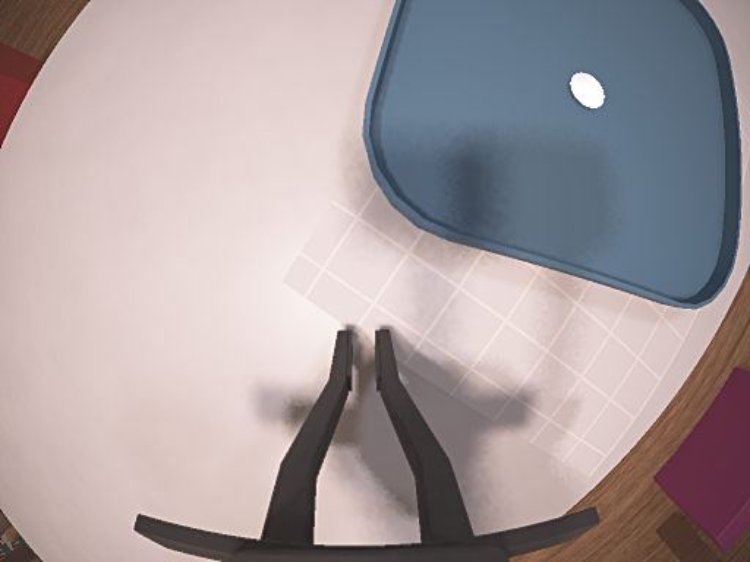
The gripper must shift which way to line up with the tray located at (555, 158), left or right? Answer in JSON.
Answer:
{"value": "right"}
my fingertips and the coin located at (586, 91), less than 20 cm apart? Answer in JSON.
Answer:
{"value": true}
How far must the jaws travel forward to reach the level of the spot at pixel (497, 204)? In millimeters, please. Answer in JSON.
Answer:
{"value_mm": 26}
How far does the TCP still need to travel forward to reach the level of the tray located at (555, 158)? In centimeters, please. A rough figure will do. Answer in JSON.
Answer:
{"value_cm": 4}
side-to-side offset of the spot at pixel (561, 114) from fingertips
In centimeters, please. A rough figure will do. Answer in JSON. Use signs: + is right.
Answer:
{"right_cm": 9}
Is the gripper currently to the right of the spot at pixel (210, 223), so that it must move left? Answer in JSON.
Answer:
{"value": true}
